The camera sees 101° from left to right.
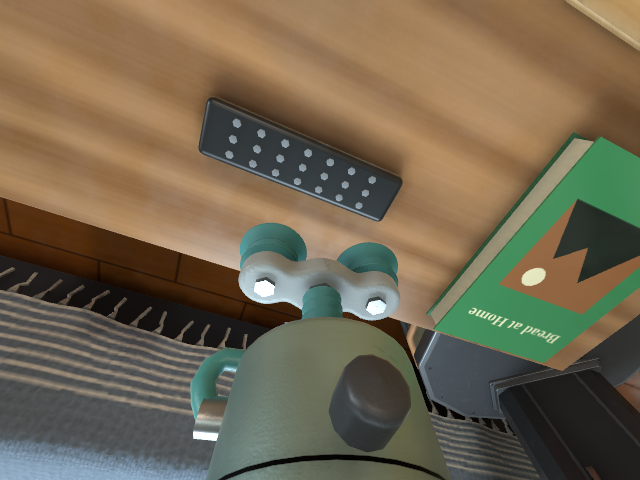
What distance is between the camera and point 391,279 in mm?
116

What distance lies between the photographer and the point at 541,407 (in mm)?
588

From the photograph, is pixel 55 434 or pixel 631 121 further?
pixel 55 434

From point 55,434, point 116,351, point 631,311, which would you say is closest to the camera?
point 631,311

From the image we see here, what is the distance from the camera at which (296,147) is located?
0.185 m

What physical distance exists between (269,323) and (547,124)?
884 millimetres

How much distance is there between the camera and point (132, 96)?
18.2cm

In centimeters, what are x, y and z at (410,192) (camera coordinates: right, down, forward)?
(7.5, -3.9, 21.7)

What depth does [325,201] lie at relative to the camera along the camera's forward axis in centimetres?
20.6

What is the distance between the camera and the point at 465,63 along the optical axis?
0.174 meters

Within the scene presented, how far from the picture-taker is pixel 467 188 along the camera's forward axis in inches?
8.51

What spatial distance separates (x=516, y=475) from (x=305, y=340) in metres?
1.040

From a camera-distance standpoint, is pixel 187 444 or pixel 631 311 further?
pixel 187 444

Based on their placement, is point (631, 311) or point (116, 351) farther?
point (116, 351)

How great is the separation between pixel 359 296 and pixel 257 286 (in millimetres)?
43

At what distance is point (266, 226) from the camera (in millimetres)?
122

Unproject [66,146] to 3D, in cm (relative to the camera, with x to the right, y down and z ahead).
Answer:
(-19.0, -7.0, 19.7)

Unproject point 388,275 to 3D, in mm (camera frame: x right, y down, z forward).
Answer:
(30, 16, 117)

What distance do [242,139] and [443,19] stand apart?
14.7 cm

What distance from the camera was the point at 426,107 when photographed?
0.187 meters

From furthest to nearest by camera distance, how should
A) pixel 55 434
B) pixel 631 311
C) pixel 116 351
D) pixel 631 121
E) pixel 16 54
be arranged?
pixel 116 351, pixel 55 434, pixel 631 311, pixel 631 121, pixel 16 54

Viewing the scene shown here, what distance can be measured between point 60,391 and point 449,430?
924mm

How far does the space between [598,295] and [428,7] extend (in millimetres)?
286
